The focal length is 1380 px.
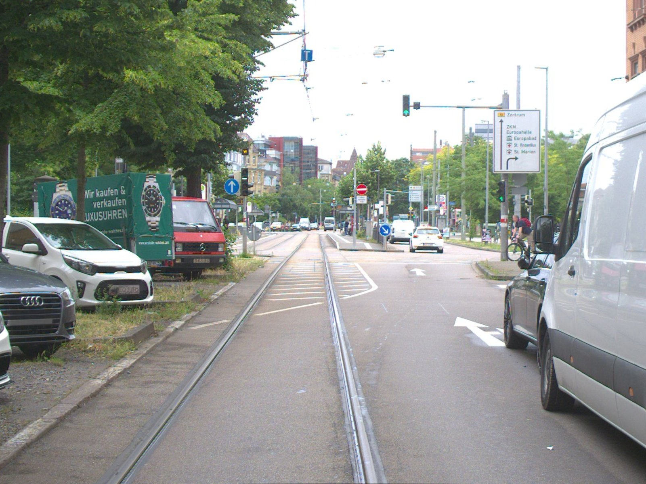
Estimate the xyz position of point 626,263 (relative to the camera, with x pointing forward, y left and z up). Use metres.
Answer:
(8.47, -1.86, -0.13)

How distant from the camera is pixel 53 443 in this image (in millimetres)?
9399

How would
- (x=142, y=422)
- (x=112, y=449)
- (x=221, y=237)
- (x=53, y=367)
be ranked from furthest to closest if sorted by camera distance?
1. (x=221, y=237)
2. (x=53, y=367)
3. (x=142, y=422)
4. (x=112, y=449)

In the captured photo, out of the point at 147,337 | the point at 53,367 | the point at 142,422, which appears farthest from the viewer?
the point at 147,337

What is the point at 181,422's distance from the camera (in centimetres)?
1038

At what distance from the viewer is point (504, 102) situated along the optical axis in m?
52.5

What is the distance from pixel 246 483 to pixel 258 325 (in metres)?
12.1

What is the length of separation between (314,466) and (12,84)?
13650mm

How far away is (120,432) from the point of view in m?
9.97

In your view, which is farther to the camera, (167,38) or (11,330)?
(167,38)

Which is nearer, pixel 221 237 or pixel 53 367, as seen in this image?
pixel 53 367

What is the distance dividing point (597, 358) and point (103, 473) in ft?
10.8

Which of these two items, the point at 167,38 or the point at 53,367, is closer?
the point at 53,367

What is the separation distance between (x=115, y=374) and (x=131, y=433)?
3.32 meters

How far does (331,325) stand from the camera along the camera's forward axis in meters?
20.0

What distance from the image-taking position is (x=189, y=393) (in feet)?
40.5

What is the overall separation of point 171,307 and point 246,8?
10.4 meters

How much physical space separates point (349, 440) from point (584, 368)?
1733 millimetres

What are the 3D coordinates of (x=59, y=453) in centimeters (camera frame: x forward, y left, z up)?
(892, 170, -135)

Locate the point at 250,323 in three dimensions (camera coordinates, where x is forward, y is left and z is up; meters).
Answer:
(20.47, 1.07, -1.20)

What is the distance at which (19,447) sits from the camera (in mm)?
8953

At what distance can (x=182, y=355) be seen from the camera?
15366 millimetres

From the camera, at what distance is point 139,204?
2826 centimetres
